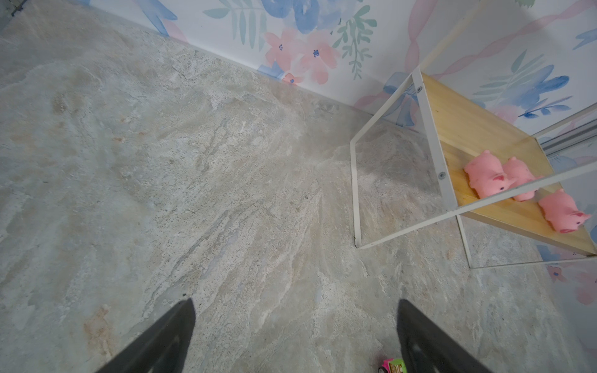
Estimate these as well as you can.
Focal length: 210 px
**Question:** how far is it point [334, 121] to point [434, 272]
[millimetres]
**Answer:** 329 millimetres

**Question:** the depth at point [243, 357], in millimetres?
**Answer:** 227 millimetres

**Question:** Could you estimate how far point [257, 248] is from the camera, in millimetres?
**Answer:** 276 millimetres

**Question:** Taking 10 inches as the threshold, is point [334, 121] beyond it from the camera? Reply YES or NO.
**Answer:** YES

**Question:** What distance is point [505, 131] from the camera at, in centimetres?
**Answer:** 33.5 centimetres

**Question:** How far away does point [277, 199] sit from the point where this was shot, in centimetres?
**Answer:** 31.5 centimetres

